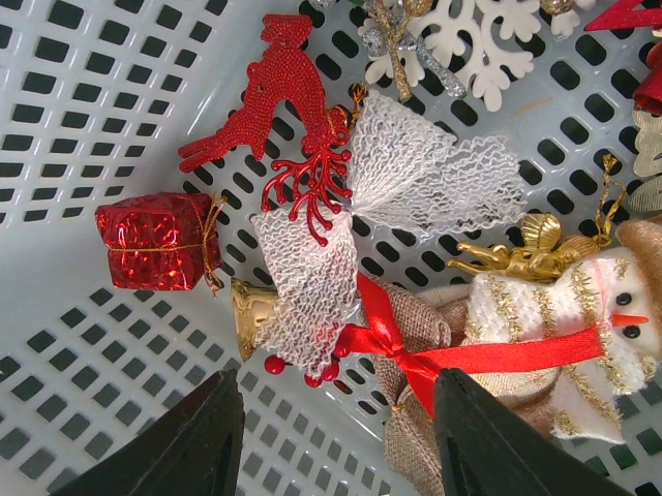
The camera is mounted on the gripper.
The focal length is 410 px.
Operator: After a vertical cut through the gripper's center, which piece, right or left, should I keep to hold on to the red present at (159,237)?
Options: left | right
Robot: left
Operator: If the gripper is at the image centre, which way, right or left, must it move in the image to reach the red present?
Options: right | left
Robot: left
